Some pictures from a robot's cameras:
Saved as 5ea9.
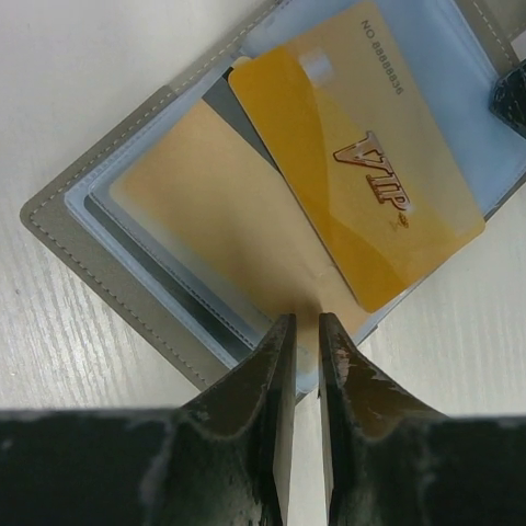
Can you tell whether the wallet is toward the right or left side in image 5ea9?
Left
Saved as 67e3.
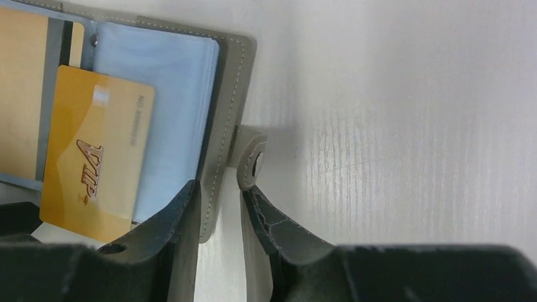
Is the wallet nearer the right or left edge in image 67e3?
Left
